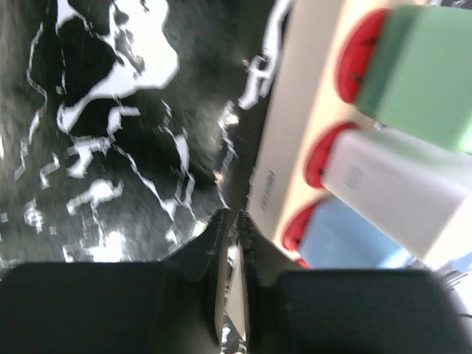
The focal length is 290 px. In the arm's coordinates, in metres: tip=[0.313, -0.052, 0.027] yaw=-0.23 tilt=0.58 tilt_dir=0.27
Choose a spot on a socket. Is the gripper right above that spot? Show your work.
Socket: at (295, 140)
Where the gripper would land: (219, 200)
Offset right in the image ≈ 0.026 m
Offset up in the image ≈ 0.042 m
Image right, in the arm's axes = (cos(yaw), sin(yaw)) = (cos(-0.23), sin(-0.23)) = (0.974, -0.228)
Image up, in the arm's axes = (-sin(yaw), cos(yaw)) = (0.228, 0.974)
Move = offset right × image right + offset up × image up = 0.026 × (0.974, -0.228) + 0.042 × (0.228, 0.974) = (0.035, 0.035) m
Target = tip + move = (0.313, -0.052) + (0.035, 0.035) = (0.348, -0.017) m
Distance to move = √(0.035² + 0.035²) = 0.049 m
Lined up (within 0.02 m)? 0.049 ≥ 0.02, so no
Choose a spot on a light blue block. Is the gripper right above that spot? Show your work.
Light blue block: at (346, 240)
Where the gripper would land: (219, 200)
Offset right in the image ≈ 0.038 m
Offset up in the image ≈ 0.002 m
Image right, in the arm's axes = (cos(yaw), sin(yaw)) = (cos(-0.23), sin(-0.23)) = (0.974, -0.228)
Image up, in the arm's axes = (-sin(yaw), cos(yaw)) = (0.228, 0.974)
Move = offset right × image right + offset up × image up = 0.038 × (0.974, -0.228) + 0.002 × (0.228, 0.974) = (0.037, -0.007) m
Target = tip + move = (0.313, -0.052) + (0.037, -0.007) = (0.350, -0.059) m
Distance to move = √(0.037² + (-0.007)²) = 0.038 m
Lined up (within 0.02 m)? 0.038 ≥ 0.02, so no
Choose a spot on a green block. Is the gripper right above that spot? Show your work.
Green block: at (428, 70)
Where the gripper would land: (219, 200)
Offset right in the image ≈ 0.050 m
Offset up in the image ≈ 0.077 m
Image right, in the arm's axes = (cos(yaw), sin(yaw)) = (cos(-0.23), sin(-0.23)) = (0.974, -0.228)
Image up, in the arm's axes = (-sin(yaw), cos(yaw)) = (0.228, 0.974)
Move = offset right × image right + offset up × image up = 0.050 × (0.974, -0.228) + 0.077 × (0.228, 0.974) = (0.066, 0.064) m
Target = tip + move = (0.313, -0.052) + (0.066, 0.064) = (0.379, 0.012) m
Distance to move = √(0.066² + 0.064²) = 0.092 m
Lined up (within 0.02 m)? 0.092 ≥ 0.02, so no
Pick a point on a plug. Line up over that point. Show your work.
Plug: at (391, 188)
Where the gripper would land: (219, 200)
Offset right in the image ≈ 0.042 m
Offset up in the image ≈ 0.036 m
Image right, in the arm's axes = (cos(yaw), sin(yaw)) = (cos(-0.23), sin(-0.23)) = (0.974, -0.228)
Image up, in the arm's axes = (-sin(yaw), cos(yaw)) = (0.228, 0.974)
Move = offset right × image right + offset up × image up = 0.042 × (0.974, -0.228) + 0.036 × (0.228, 0.974) = (0.049, 0.025) m
Target = tip + move = (0.313, -0.052) + (0.049, 0.025) = (0.362, -0.027) m
Distance to move = √(0.049² + 0.025²) = 0.055 m
Lined up already (within 0.02 m)? 0.055 ≥ 0.02, so no
